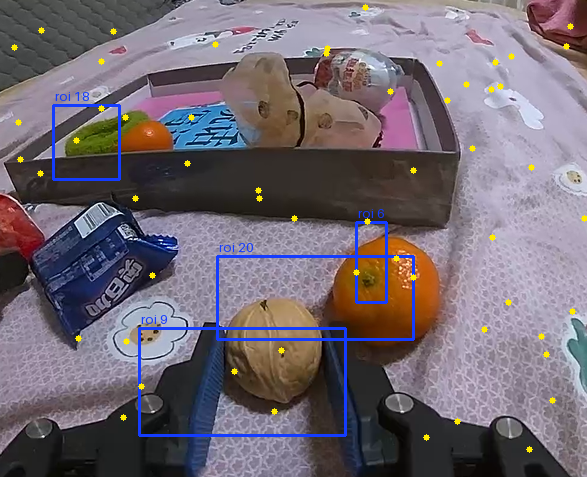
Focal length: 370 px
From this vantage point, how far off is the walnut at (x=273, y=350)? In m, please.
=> about 0.106 metres
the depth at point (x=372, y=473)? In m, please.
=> about 0.063 metres
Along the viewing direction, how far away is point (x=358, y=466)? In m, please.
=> about 0.063 metres
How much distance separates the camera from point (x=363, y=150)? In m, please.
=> about 0.157 metres
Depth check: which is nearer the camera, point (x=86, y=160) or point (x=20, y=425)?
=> point (x=20, y=425)
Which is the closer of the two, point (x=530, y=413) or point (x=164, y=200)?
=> point (x=530, y=413)
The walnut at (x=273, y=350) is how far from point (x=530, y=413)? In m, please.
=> about 0.087 metres
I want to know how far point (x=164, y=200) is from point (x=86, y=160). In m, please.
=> about 0.056 metres
